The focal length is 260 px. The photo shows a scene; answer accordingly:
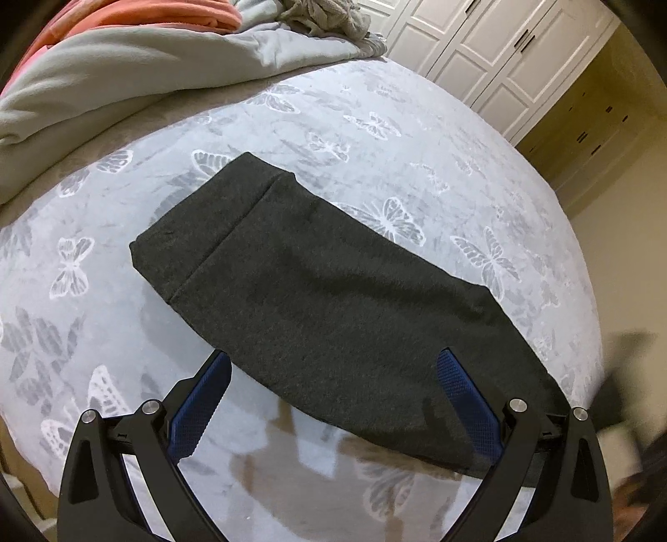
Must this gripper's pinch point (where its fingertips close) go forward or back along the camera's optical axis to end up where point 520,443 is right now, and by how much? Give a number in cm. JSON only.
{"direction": "back", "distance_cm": 8.3}

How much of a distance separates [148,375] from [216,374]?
0.099 metres

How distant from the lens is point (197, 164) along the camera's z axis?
240 millimetres

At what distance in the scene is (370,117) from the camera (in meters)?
0.450

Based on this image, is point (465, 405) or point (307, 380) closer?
point (465, 405)

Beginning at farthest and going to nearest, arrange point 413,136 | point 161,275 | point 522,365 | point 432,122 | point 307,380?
1. point 432,122
2. point 413,136
3. point 522,365
4. point 307,380
5. point 161,275

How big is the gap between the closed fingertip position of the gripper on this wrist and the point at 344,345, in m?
0.061

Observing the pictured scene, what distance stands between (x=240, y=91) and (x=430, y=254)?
0.420 metres

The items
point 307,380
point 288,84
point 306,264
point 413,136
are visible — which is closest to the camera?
point 307,380

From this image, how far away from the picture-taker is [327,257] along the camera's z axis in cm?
20.9

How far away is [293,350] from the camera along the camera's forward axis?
16.8 cm

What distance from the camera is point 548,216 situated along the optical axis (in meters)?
0.690

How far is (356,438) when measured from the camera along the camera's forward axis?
175 mm

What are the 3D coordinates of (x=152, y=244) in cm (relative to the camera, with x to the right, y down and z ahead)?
(-12.4, -2.4, 14.2)

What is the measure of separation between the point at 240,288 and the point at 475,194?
48.4 centimetres

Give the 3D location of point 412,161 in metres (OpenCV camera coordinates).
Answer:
(0.138, -0.213, 0.412)

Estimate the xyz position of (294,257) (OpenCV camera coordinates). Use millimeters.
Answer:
(-30, -17, 194)

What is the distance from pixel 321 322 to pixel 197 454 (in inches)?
5.38

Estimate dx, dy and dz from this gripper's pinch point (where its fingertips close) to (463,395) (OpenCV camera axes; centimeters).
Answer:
(5.0, 0.9, -4.7)

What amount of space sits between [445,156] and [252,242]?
1.627 feet

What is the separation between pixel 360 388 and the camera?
17.8 centimetres

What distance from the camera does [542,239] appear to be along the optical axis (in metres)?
0.534

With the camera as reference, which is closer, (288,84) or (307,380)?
(307,380)

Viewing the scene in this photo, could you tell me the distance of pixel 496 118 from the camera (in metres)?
1.419

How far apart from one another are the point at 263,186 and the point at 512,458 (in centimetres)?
22.9

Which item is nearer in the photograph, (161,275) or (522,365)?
(161,275)

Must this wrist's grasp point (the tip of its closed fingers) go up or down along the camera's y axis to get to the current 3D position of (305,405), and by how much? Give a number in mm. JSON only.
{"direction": "down", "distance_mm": 48}
